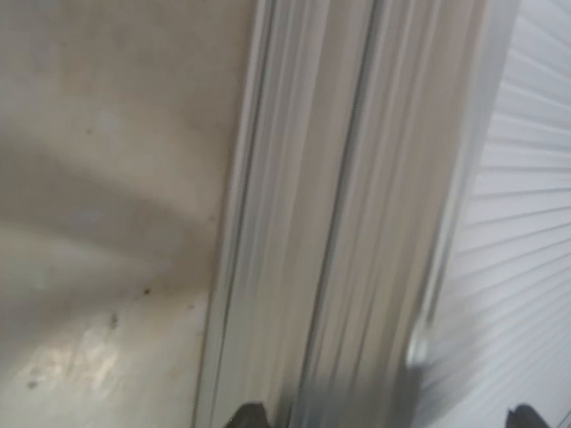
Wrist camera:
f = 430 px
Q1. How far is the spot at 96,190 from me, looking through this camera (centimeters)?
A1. approx. 9.9 cm

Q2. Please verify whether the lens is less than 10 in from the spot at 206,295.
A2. yes

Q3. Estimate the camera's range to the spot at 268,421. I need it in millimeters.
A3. approx. 100 mm

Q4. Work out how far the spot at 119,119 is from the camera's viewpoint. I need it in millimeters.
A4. approx. 96 mm

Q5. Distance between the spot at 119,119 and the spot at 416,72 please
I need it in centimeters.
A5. approx. 6.2 cm

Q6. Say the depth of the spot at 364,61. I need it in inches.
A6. approx. 2.8 in

